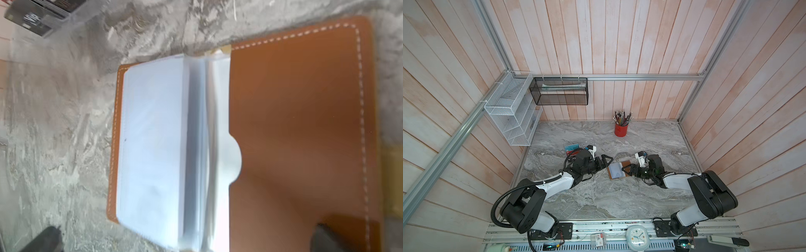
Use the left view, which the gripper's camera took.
(1) For this image, is the camera closer to the point at x=11, y=202 or not, when compared with the point at x=253, y=160? Write 1 for yes and 0 for no.
Solution: 0
(2) Give the depth of the point at x=253, y=6 relative to the camera. A rough figure will do. Write numbers in words.
Solution: thirteen centimetres
(3) Find how much deeper the point at x=121, y=238 is than the point at x=140, y=91 in this image. A rough figure will do. Write numbers in words.
Solution: three centimetres
(4) I need to know: is the point at x=138, y=78 nearer the camera than the point at x=255, y=59 is? Write 1 for yes and 0 for no.
Solution: 0
(5) Quick check: how far is the point at x=140, y=91 from the point at x=253, y=160? A rough figure will do. Write numbers in words.
Solution: nine centimetres
